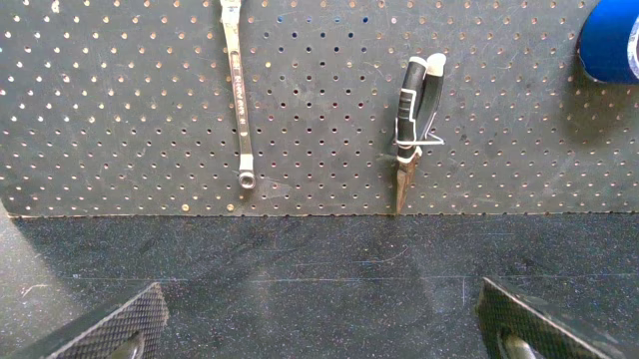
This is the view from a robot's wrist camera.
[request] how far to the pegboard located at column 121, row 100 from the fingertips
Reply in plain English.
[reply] 0.316 m away.
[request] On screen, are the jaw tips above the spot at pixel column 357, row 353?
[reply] Yes.
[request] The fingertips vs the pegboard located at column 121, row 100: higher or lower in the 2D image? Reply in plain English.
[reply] In the 2D image, the fingertips appear lower than the pegboard located at column 121, row 100.
